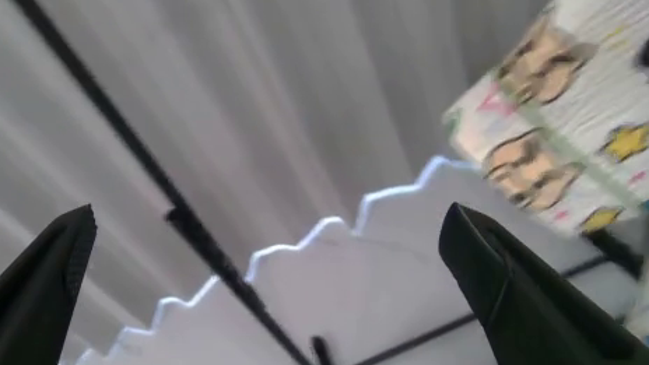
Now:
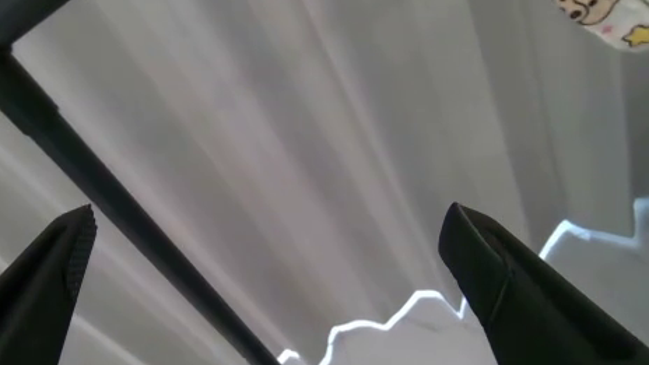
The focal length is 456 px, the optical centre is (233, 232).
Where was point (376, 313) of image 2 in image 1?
[291, 237]
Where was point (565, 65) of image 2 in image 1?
[421, 19]
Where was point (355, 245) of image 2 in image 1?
[269, 173]
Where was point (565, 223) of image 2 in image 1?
[438, 157]
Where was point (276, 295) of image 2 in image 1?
[204, 218]
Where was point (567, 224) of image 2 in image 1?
[439, 158]
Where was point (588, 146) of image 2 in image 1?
[445, 88]
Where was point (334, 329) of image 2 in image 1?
[257, 253]
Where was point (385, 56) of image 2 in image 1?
[282, 7]
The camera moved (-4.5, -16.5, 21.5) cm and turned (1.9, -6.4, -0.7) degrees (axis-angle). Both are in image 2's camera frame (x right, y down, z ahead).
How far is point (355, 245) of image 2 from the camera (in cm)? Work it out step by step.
In image 1: (269, 173)
Lens distortion: small
Corrected for the turn = (269, 173) rotated by (-1.9, 6.4, 0.7) degrees = (321, 188)
Parallax in y = 188 − 245 = -57 px
Pixels from centre = 188 − 232 = -44 px
Depth = (focal length × move down − pixels from centre × move ahead) / parallax = (456 × (-16.5) − (-44) × 21.5) / (-57) = (-7524 − (-946)) / (-57) = -6578 / (-57) = 115.4 cm
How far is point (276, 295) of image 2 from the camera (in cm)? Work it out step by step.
In image 1: (204, 218)
Lens distortion: small
Corrected for the turn = (204, 218) rotated by (-1.9, 6.4, 0.7) degrees = (255, 233)
Parallax in y = 233 − 295 = -62 px
Pixels from centre = 233 − 232 = 1 px
Depth = (focal length × move down − pixels from centre × move ahead) / parallax = (456 × (-16.5) − 1 × 21.5) / (-62) = (-7524 − 21.5) / (-62) = -7545.5 / (-62) = 121.7 cm
